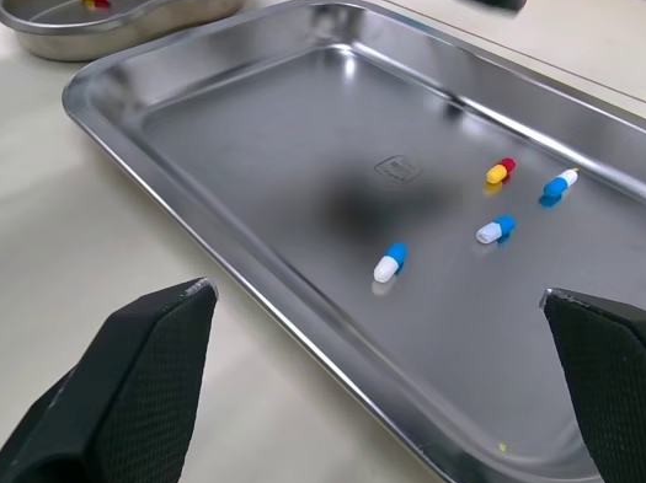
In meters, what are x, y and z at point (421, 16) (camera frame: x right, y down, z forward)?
(0.077, -0.175, 0.379)

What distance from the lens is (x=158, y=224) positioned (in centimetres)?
21.4

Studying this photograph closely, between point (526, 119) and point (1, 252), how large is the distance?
264 millimetres

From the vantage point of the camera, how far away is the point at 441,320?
0.18 metres

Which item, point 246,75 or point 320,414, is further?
point 246,75

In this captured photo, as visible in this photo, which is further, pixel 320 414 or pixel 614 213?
pixel 614 213

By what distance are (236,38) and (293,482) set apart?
0.26 metres

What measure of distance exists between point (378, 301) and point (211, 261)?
0.07m

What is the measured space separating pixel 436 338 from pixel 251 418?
2.77 inches

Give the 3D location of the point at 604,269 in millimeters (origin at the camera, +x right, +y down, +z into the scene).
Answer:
(119, 12, 197)

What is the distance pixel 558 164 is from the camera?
9.76 inches

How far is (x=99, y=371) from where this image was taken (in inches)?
2.54

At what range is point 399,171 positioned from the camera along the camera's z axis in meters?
0.24

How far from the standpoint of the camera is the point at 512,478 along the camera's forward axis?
4.53 inches

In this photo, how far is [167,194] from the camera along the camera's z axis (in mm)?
192

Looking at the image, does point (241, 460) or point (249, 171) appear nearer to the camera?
point (241, 460)

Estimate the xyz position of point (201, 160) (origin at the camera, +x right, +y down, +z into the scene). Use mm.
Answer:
(-61, -40, 244)

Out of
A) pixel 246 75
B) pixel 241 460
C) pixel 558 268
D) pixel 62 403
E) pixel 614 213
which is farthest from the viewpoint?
pixel 246 75

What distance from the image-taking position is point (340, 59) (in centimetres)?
32.2

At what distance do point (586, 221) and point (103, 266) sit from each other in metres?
0.21

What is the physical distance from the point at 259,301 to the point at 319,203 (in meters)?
0.08

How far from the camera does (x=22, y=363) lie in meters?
0.17

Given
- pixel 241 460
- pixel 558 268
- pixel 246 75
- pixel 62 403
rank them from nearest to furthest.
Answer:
pixel 62 403, pixel 241 460, pixel 558 268, pixel 246 75
